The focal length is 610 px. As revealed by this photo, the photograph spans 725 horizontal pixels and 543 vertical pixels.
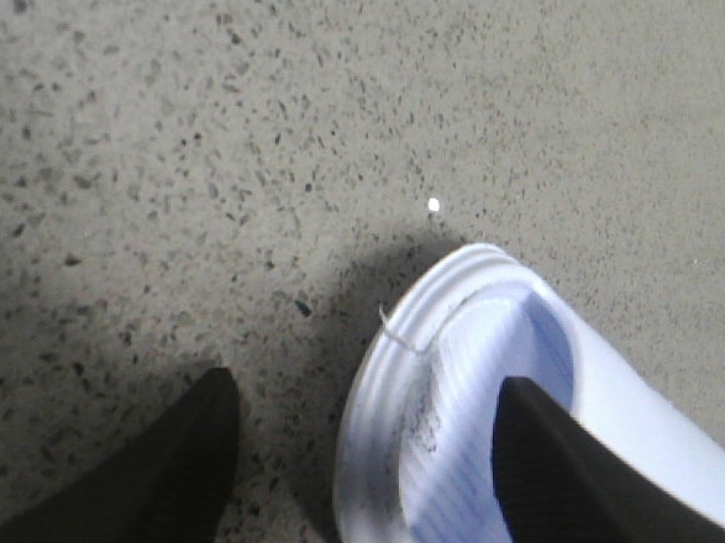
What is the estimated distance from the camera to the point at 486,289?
152 millimetres

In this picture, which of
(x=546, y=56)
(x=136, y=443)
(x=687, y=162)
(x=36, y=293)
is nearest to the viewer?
(x=136, y=443)

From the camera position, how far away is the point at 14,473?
0.341ft

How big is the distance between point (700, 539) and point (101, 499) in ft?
0.221

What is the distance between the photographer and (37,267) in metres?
0.106

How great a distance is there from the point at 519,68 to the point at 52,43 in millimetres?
156

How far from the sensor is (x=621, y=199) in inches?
10.61

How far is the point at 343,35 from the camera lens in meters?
0.155

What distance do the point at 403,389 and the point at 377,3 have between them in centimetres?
10.4

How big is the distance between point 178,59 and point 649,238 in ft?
0.795

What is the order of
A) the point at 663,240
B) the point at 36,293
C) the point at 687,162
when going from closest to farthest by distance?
the point at 36,293 < the point at 663,240 < the point at 687,162

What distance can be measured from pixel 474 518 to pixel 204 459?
0.075 m

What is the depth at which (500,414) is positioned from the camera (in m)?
0.111

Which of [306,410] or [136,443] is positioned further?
[306,410]

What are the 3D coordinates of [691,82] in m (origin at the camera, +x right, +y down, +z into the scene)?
(0.181, -0.105, 0.332)

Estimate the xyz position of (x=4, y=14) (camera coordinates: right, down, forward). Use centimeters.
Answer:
(-6.0, -4.3, 10.2)

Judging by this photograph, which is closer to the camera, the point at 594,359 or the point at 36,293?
the point at 36,293

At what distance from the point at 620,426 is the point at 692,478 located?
37mm

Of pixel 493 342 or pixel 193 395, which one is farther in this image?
pixel 493 342

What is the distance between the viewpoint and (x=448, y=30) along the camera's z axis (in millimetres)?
185

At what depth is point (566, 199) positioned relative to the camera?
0.772 feet

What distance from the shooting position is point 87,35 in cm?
11.1

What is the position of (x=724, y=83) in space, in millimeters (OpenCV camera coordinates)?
(225, -117, 375)
